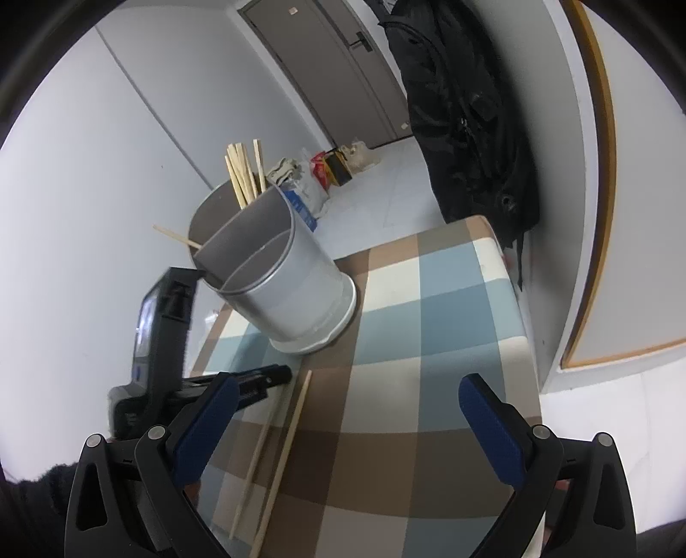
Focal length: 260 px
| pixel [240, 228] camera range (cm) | 23.5 |
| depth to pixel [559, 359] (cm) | 33.2 |
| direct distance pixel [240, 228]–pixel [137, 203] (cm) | 106.8 |
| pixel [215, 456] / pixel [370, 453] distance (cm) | 18.5 |
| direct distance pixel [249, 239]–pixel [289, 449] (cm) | 19.9 |
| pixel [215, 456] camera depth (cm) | 22.6 |
